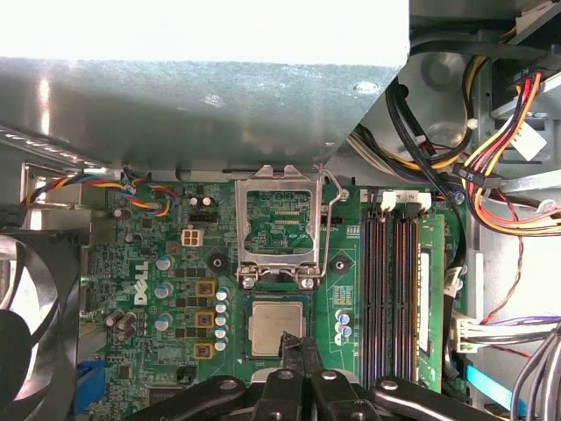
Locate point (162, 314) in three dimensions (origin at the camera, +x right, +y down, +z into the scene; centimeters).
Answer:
(-7.2, 6.1, 21.1)

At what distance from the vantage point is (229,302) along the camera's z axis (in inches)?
8.37

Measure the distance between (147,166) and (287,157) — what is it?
9.0 cm

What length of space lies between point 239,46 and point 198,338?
18.0 cm

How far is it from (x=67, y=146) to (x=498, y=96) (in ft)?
0.819

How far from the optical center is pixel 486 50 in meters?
0.161

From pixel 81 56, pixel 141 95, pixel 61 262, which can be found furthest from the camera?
pixel 61 262

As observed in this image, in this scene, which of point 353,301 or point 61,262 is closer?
point 61,262

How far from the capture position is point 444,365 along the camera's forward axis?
179 millimetres

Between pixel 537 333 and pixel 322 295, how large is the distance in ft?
0.363

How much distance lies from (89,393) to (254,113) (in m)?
0.185

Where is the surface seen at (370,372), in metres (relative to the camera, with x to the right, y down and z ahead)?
(0.054, 0.095, 0.209)

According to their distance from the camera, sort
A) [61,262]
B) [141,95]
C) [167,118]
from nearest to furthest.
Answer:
[141,95] < [167,118] < [61,262]

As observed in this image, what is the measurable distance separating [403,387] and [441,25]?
0.225 m

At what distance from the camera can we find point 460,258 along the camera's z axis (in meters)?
0.206

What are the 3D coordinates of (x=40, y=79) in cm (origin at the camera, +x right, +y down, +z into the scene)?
(-6.1, -3.5, 8.7)

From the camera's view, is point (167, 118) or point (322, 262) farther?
point (322, 262)

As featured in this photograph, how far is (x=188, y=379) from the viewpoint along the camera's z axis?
0.687 ft

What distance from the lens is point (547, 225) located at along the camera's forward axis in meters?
0.178

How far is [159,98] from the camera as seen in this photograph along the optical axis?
0.327 ft

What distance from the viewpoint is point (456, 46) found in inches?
6.34

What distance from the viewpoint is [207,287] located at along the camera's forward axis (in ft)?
0.682
